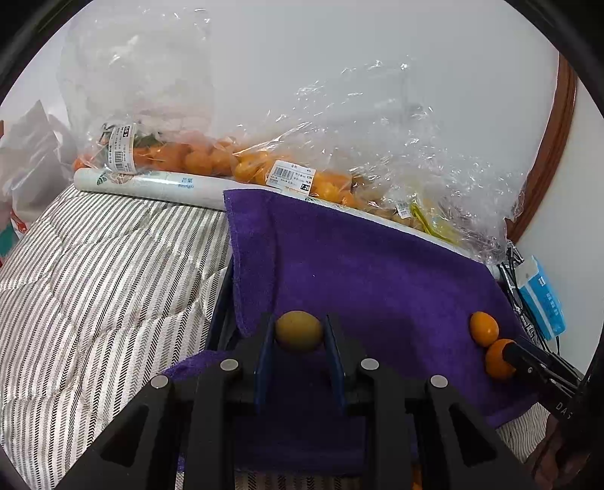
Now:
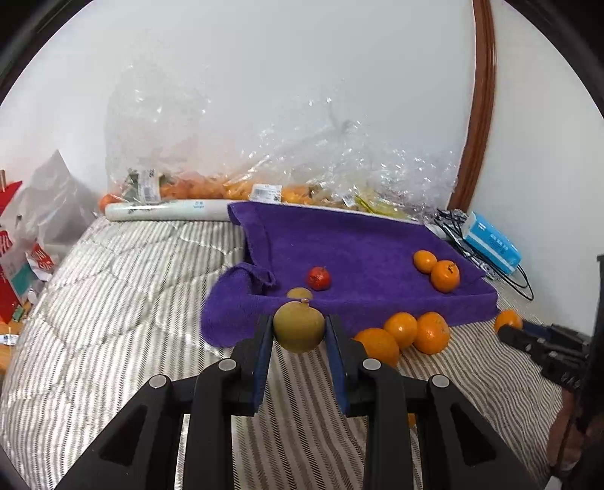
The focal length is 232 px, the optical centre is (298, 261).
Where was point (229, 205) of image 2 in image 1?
[225, 195]
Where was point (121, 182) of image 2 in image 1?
[96, 140]
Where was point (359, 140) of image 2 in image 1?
[427, 130]
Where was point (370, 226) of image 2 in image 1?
[428, 257]
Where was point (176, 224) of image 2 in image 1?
[153, 207]
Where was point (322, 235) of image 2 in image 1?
[362, 261]
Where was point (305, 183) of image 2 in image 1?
[348, 171]
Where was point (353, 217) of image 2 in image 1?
[410, 241]
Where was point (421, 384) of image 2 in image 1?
on the gripper
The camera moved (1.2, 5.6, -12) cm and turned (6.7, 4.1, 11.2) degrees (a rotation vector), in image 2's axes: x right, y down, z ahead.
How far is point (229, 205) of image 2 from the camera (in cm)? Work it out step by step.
Same point in image 1: (225, 195)
Lens distortion: small
Corrected for the turn = (225, 195) rotated by (-6.7, -4.1, -11.2) degrees = (199, 239)
Shift in y = 239 - 205 = 34 px
Pixels from centre = 239 - 261 = -22 px
Depth = (focal length · move down - pixels from centre · move ahead) / shift = (232 · 5.6 - (-22) · (-12)) / 34 = (1299.2 - 264) / 34 = 1035.2 / 34 = 30.4 cm
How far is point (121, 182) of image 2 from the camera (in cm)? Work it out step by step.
Same point in image 1: (96, 140)
Lens distortion: too large to triangulate
Depth by eye ≈ 27.2 cm
